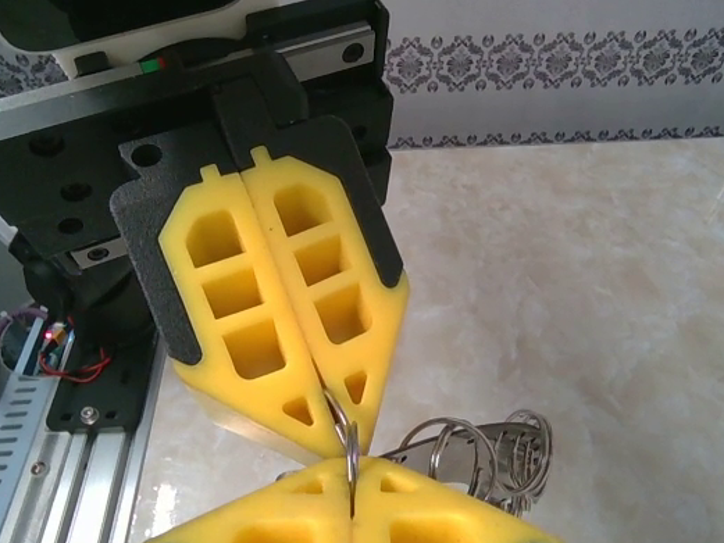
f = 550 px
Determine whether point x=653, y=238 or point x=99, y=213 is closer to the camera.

Point x=99, y=213.

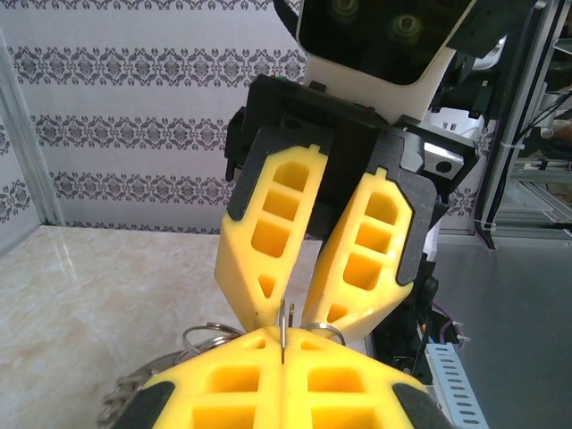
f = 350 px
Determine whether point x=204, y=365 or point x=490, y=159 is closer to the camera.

Point x=204, y=365.

